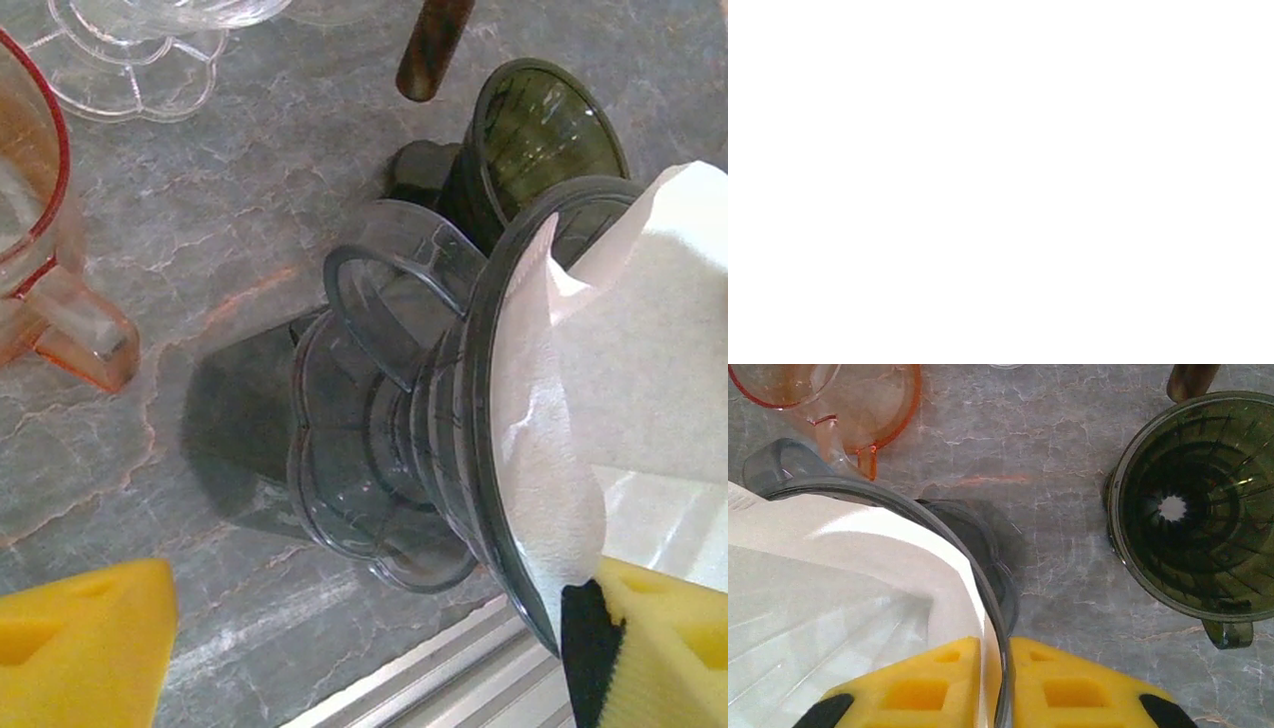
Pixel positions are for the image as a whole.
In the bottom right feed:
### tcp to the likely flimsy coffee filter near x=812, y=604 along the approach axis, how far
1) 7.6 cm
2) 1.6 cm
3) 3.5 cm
3) 3.5 cm

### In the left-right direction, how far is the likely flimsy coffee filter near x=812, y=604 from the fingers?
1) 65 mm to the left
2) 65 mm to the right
1) 65 mm to the left

